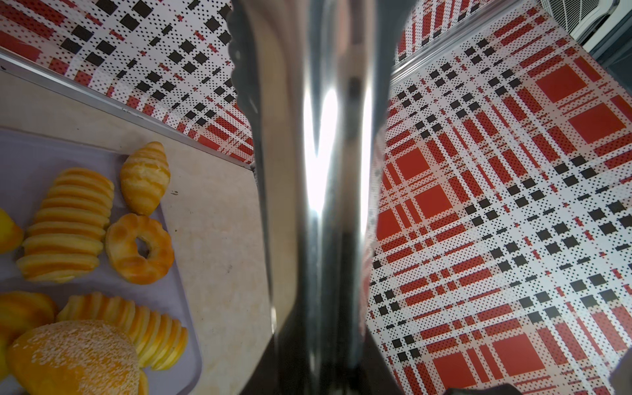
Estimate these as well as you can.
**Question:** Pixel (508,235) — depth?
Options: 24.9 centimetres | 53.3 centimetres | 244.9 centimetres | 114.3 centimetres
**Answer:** 53.3 centimetres

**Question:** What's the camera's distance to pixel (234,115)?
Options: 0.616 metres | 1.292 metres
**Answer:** 0.616 metres

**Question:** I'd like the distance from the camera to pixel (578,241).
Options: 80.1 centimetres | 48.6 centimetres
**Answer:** 48.6 centimetres

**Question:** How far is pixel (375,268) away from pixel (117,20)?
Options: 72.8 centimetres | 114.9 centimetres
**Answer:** 72.8 centimetres

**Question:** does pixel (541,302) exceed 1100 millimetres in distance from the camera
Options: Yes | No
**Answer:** No

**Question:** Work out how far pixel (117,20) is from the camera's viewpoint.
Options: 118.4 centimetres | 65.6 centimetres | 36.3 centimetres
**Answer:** 36.3 centimetres

